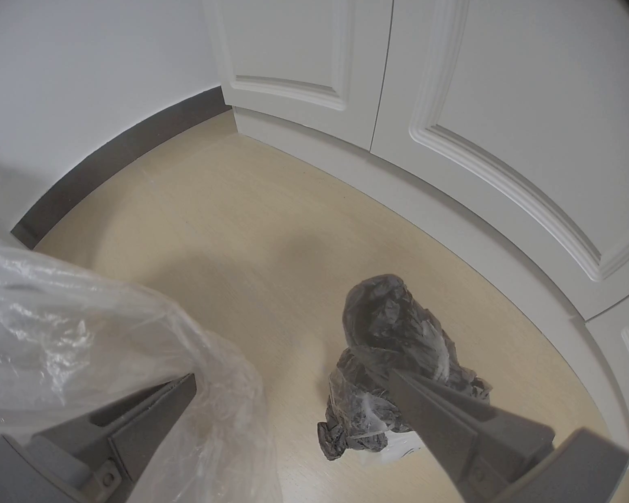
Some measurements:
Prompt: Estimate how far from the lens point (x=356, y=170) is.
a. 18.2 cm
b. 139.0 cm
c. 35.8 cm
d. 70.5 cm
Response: c

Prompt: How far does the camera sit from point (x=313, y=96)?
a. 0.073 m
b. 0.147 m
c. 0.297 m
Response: c

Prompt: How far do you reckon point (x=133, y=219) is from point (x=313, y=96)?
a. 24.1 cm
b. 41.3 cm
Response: b

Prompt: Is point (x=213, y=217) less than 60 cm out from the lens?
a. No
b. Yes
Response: b

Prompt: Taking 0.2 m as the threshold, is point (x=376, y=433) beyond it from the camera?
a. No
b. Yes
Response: a

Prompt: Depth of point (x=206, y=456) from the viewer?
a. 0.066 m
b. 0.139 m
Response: b

